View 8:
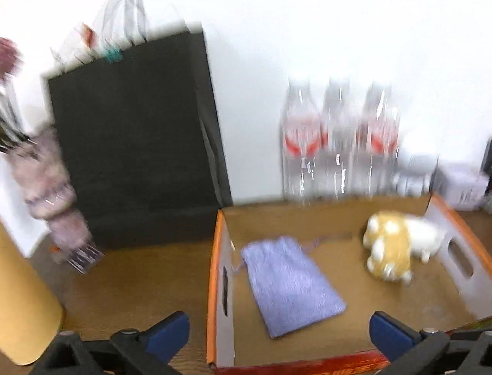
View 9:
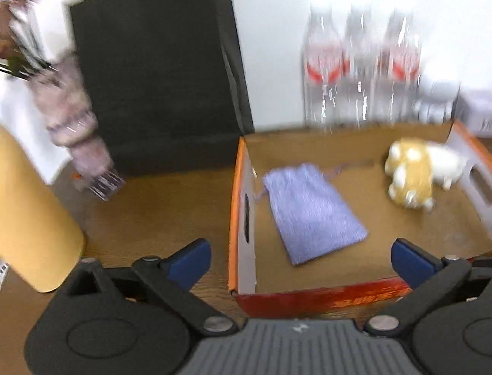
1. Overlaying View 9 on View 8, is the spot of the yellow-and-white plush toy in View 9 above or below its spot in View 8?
Above.
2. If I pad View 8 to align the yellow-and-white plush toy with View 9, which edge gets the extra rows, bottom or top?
Bottom.
